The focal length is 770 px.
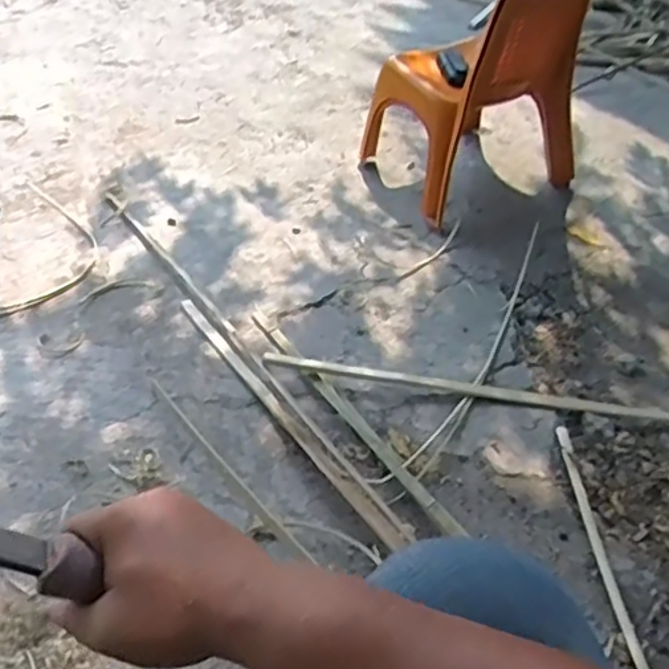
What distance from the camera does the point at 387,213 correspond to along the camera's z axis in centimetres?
158.9

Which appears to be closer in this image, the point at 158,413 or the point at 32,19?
the point at 158,413

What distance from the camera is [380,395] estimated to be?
1158 mm

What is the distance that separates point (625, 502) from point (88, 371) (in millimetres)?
799

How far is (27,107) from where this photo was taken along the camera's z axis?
1810 mm

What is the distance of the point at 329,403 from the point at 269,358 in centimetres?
11.4

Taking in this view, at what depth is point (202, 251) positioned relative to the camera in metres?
1.412

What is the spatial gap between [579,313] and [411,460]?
52.1 centimetres

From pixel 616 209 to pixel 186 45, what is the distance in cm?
133.3

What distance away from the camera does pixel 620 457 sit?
115.2 cm

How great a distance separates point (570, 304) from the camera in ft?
4.681

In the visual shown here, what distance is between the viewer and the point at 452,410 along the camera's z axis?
114.5 centimetres

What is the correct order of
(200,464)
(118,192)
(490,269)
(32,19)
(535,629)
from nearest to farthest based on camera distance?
(535,629) < (200,464) < (490,269) < (118,192) < (32,19)

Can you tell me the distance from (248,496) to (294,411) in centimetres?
15.5

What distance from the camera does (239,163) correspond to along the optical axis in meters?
1.702

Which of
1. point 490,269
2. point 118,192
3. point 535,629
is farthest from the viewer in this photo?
point 118,192

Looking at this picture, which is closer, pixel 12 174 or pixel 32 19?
pixel 12 174

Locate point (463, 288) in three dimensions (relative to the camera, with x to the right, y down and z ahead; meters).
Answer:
(0.224, -0.081, 1.335)

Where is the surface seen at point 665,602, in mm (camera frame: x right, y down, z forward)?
(421, 340, 981)

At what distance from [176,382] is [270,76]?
4.150ft

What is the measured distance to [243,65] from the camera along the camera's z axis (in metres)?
2.188

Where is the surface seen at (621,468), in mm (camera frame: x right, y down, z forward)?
(426, 198, 1138)

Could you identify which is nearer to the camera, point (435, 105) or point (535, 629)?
point (535, 629)
